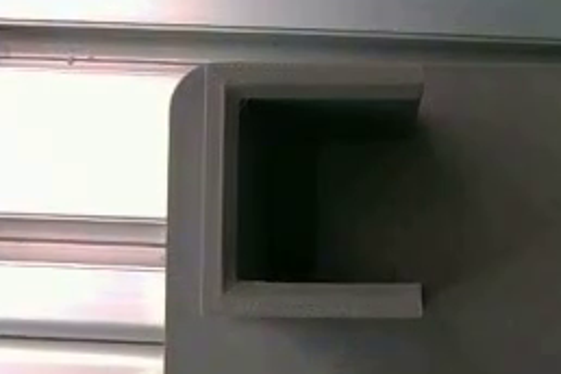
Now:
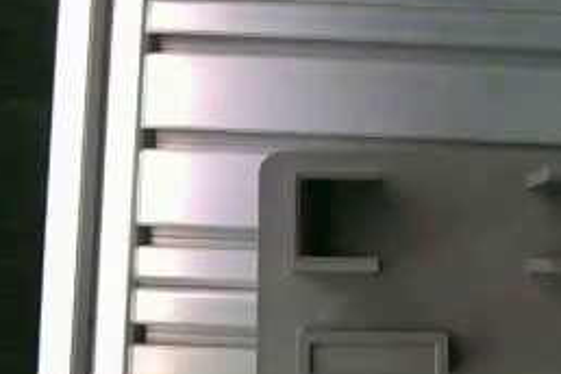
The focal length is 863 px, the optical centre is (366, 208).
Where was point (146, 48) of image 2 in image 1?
out of view
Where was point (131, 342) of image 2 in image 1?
out of view
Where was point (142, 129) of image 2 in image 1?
out of view
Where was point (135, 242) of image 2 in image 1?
out of view
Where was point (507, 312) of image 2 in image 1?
out of view
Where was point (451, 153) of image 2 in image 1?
out of view
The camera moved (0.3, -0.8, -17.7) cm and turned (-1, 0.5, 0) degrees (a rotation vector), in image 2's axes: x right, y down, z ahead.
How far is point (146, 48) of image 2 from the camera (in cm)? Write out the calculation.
In image 1: out of view, so can't triangulate
Estimated depth ≈ 35.6 cm
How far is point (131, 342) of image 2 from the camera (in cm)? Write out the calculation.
In image 1: out of view, so can't triangulate
Estimated depth ≈ 35.1 cm
